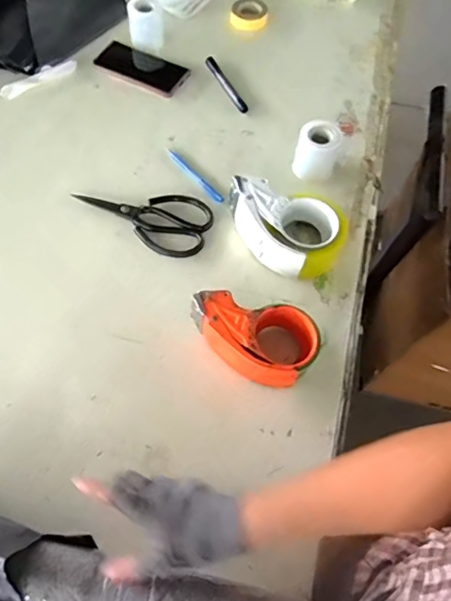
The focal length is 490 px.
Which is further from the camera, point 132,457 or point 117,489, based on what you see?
point 132,457

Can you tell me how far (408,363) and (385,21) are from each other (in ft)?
2.191

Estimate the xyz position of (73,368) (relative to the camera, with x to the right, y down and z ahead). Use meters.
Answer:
(-0.193, 0.086, 0.598)

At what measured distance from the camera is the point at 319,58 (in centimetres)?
89.9

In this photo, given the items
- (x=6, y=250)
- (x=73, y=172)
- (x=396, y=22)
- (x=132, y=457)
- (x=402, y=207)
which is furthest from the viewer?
(x=402, y=207)

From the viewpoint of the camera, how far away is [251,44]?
0.887 meters

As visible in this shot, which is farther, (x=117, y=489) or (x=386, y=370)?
(x=386, y=370)

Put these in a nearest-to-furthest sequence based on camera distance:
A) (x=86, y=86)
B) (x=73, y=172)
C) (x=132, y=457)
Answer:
(x=132, y=457) < (x=73, y=172) < (x=86, y=86)

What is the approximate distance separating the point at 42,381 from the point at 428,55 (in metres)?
2.098

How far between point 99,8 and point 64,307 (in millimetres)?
628

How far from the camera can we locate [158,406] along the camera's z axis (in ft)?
1.918

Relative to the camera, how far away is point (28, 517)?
0.507m

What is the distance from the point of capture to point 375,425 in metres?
1.294

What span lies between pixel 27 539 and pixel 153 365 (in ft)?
0.780

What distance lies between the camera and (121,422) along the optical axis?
22.57 inches

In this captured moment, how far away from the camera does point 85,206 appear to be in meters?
0.715

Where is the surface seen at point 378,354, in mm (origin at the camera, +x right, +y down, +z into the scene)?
(346, 127, 1158)

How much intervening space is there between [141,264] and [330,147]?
31.9cm

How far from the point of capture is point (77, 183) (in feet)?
2.408

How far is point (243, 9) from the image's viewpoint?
905mm

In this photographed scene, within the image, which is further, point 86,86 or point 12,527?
point 86,86

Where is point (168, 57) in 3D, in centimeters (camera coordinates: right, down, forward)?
(-10.5, -43.0, 88.8)

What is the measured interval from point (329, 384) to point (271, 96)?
0.507 meters
